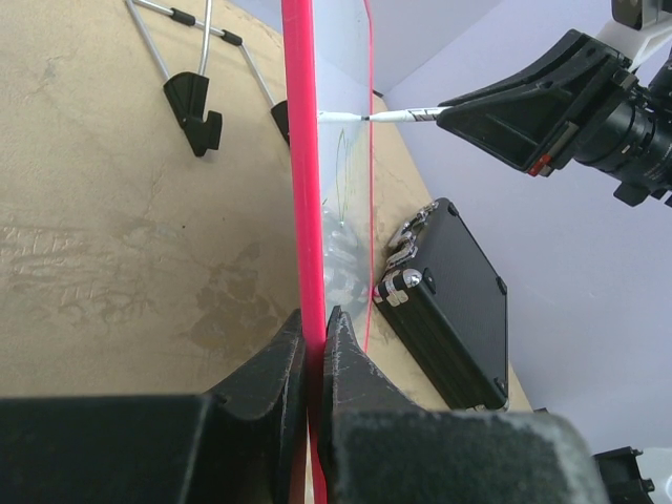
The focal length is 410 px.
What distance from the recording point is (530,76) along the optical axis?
0.31 m

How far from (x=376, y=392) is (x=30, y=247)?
0.22 metres

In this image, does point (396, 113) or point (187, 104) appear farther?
point (187, 104)

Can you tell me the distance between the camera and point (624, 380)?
26.95 inches

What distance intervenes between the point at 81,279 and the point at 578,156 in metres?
0.36

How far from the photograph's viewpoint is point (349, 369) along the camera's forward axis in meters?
0.10

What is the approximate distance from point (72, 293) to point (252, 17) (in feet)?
1.63

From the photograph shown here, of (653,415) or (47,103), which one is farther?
(653,415)

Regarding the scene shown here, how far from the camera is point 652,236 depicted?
66.2 centimetres

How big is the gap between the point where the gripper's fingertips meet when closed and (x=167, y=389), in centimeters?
14.2

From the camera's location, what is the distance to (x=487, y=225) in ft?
2.65

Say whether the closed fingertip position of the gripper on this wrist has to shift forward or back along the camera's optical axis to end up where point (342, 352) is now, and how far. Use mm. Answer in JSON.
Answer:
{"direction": "back", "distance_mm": 39}

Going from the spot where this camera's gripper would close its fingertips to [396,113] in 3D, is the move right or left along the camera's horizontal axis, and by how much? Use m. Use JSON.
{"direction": "right", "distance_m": 0.051}

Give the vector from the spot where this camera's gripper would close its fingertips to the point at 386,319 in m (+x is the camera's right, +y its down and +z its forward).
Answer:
(0.058, 0.049, 0.320)

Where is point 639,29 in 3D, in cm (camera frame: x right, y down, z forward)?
(20.7, -15.7, 28.2)

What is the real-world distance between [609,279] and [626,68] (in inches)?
20.42

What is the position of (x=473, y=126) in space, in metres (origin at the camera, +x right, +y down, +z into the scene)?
(0.102, -0.101, 0.320)

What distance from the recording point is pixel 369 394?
3.30 inches

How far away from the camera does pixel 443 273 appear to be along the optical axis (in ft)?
1.65

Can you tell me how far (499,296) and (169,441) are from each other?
2.175 feet

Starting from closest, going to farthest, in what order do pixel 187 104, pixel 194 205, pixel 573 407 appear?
1. pixel 194 205
2. pixel 187 104
3. pixel 573 407

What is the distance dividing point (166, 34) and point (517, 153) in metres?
0.35

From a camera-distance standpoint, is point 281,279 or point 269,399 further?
point 281,279

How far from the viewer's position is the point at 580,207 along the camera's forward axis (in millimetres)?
720

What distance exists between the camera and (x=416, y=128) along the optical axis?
2.928ft

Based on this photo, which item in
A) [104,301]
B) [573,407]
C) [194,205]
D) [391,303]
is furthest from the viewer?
[573,407]

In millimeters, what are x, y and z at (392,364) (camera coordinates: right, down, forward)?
(53, 117, 437)
